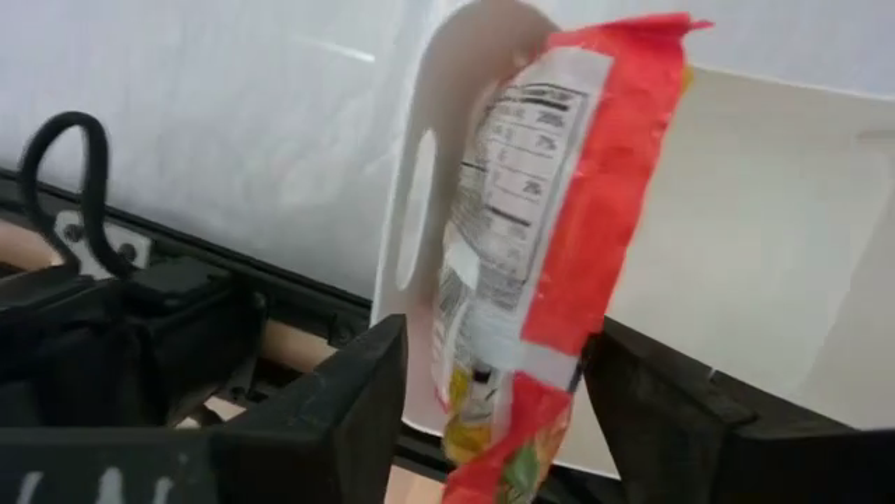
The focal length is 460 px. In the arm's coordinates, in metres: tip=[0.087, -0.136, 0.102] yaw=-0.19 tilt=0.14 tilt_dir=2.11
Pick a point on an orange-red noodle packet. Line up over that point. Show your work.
Orange-red noodle packet: pixel (561, 240)
Going straight down, the gripper lands at: (493, 335)
Error right in the picture ≈ 0.012 m
Error up in the picture ≈ 0.028 m
Picture right, in the arm's axes = (cos(yaw), sin(yaw)) = (cos(-0.19), sin(-0.19)) = (0.982, -0.189)
Picture up, in the arm's axes = (-sin(yaw), cos(yaw)) = (0.189, 0.982)
Move = error right × picture right + error up × picture up = 0.012 × (0.982, -0.189) + 0.028 × (0.189, 0.982) = (0.017, 0.025) m
Goal = tip + move = (0.087, -0.136) + (0.017, 0.025) = (0.104, -0.111) m
Distance to move = √(0.017² + 0.025²) = 0.030 m
Lined up to begin with (within 0.02 m)? 0.030 ≥ 0.02, so no
